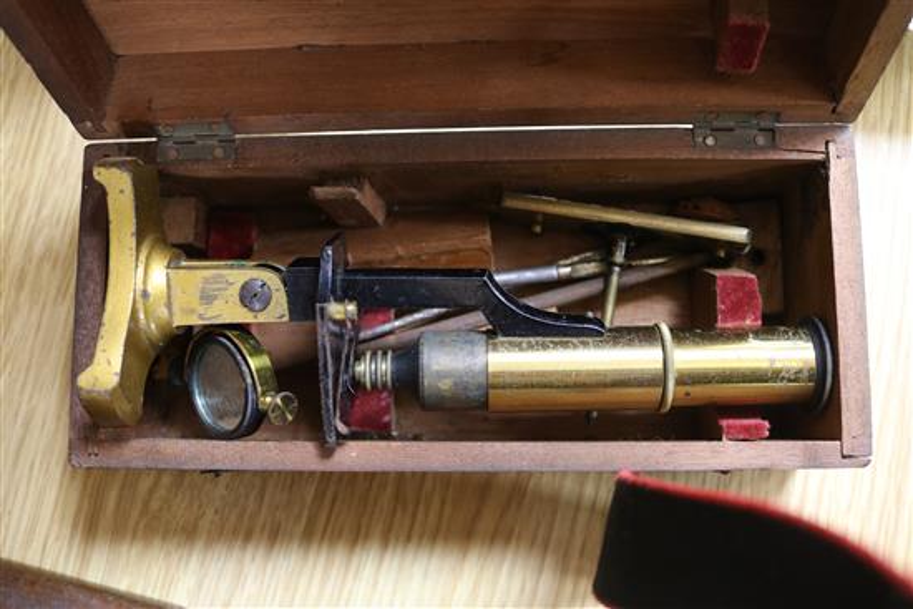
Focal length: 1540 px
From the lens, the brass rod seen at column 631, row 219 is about 44.4 centimetres away.
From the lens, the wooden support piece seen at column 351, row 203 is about 43.5 centimetres away.
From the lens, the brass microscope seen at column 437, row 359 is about 41.5 centimetres away.
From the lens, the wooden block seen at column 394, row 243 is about 45.5 centimetres away.
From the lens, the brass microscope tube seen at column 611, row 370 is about 41.7 centimetres away.
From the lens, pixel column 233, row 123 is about 42.9 centimetres away.
